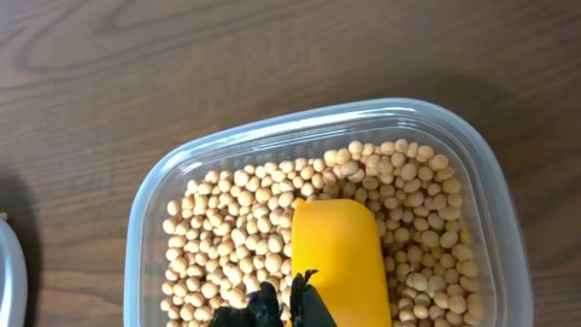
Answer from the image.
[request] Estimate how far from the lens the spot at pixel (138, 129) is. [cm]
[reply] approx. 29.6 cm
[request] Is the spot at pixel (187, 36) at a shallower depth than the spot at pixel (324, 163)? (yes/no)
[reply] no
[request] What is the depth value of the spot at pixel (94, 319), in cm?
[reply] approx. 25.6 cm
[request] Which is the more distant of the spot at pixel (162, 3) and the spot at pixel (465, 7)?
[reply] the spot at pixel (162, 3)
